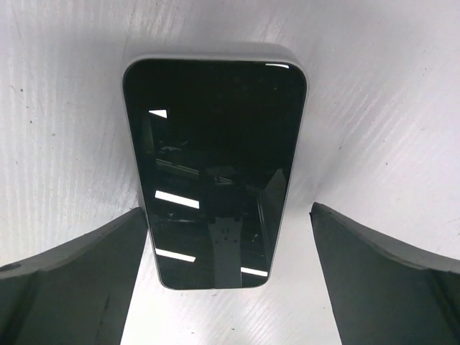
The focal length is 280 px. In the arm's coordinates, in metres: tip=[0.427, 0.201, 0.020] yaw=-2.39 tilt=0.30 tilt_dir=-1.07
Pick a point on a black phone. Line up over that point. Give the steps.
Black phone: at (215, 169)
Spot straight below the gripper: (228, 209)
Error right in the picture ~ -0.006 m
Error up in the picture ~ 0.029 m
Picture right, in the arm's axes = (cos(yaw), sin(yaw)) = (cos(-2.39), sin(-2.39)) = (-0.731, -0.683)
Picture up, in the arm's axes = (-sin(yaw), cos(yaw)) = (0.683, -0.731)
Move = error right * picture right + error up * picture up = -0.006 * (-0.731, -0.683) + 0.029 * (0.683, -0.731) = (0.024, -0.017) m
New position = tip + move = (0.427, 0.201) + (0.024, -0.017) = (0.451, 0.184) m
Distance to move = sqrt(0.024**2 + (-0.017)**2) = 0.029 m
Lined up before the move (within 0.02 m)? 0.029 >= 0.02, so no
